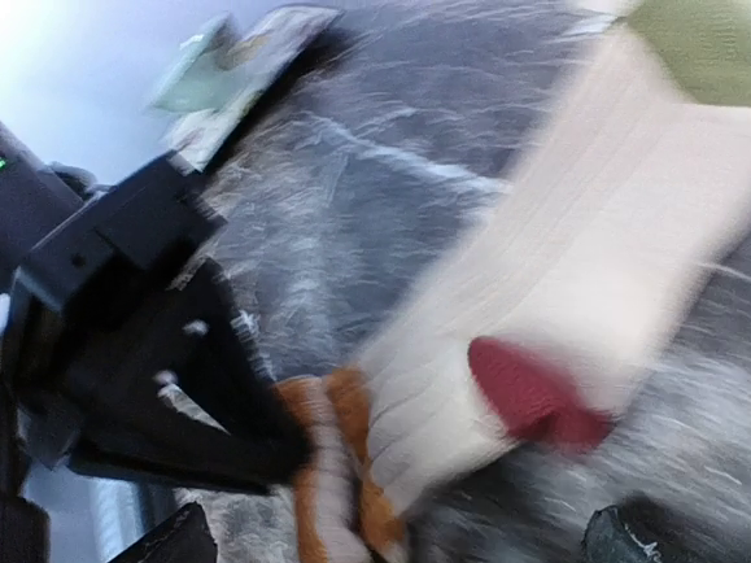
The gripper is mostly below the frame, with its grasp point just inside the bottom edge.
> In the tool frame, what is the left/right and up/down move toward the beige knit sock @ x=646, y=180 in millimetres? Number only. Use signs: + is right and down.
(76, -72)
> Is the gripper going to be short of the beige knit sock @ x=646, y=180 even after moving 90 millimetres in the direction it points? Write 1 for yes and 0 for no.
0
